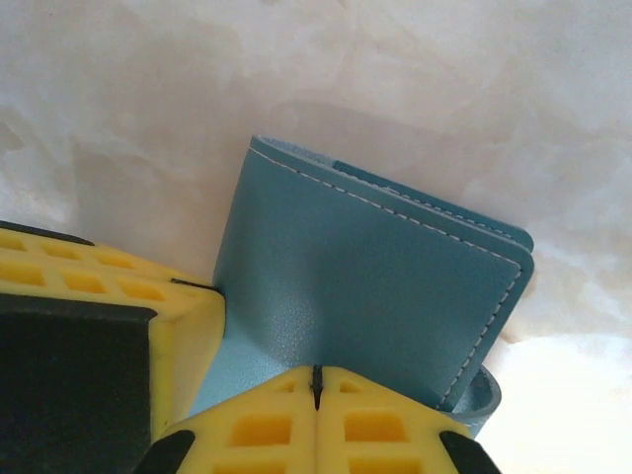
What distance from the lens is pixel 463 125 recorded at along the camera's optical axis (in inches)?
4.01

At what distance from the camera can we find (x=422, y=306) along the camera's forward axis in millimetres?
85

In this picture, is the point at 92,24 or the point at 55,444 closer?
the point at 55,444

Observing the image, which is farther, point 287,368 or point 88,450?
point 287,368

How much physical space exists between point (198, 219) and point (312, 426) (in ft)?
0.248

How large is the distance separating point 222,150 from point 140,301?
0.171 feet

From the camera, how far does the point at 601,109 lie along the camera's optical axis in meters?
0.096

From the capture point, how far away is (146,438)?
75mm

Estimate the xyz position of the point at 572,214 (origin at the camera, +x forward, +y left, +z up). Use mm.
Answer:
(105, -70, 7)

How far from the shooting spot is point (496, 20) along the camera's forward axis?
0.308ft

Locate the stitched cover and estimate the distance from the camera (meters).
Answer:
[375,286], 0.088 meters

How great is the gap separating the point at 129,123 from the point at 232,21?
42 mm

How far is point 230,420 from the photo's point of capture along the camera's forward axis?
6.8 cm

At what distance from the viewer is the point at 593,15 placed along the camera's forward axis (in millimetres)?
91

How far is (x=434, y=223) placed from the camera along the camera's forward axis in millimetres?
81

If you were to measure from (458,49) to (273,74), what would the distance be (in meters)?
0.048

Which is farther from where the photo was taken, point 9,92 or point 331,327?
point 9,92

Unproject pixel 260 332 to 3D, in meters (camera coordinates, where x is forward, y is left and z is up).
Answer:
(0.102, 0.015, -0.024)
